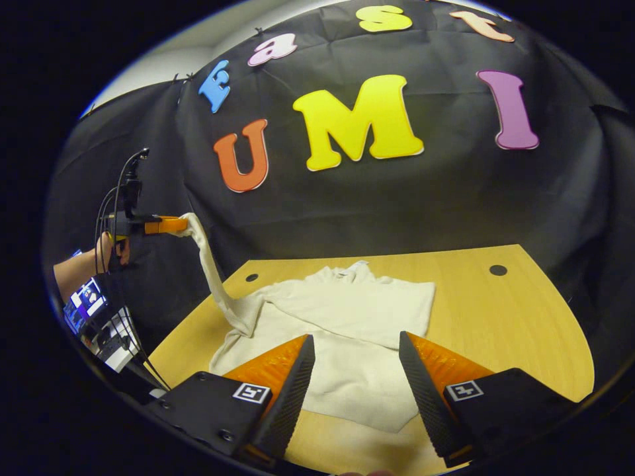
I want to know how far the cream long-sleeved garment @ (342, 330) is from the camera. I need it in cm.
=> Estimated at 41.3 cm.
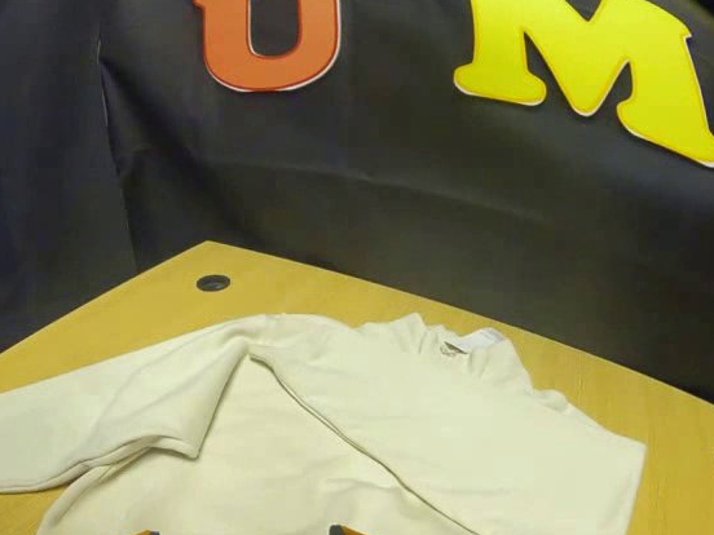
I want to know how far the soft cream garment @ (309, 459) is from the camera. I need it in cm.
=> Estimated at 31.6 cm.
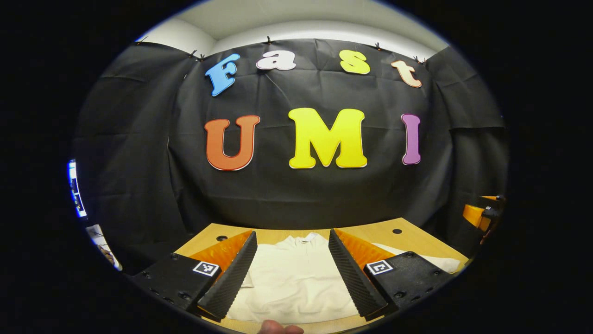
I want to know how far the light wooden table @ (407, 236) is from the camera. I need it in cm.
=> Estimated at 46.7 cm.
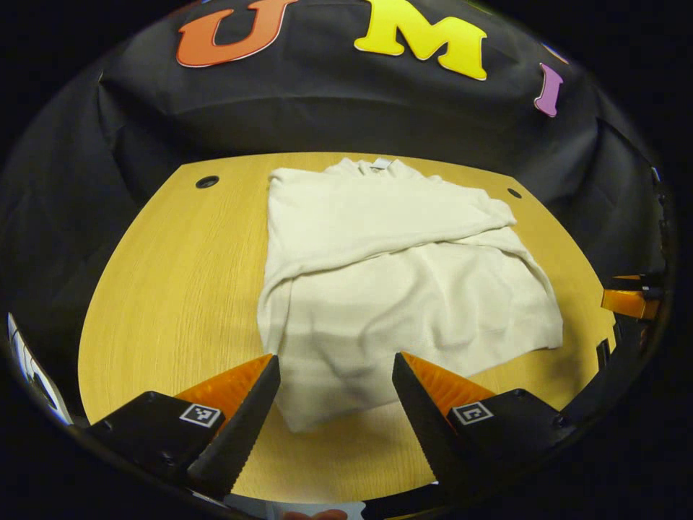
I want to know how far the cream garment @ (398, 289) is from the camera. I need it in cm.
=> Estimated at 25.8 cm.
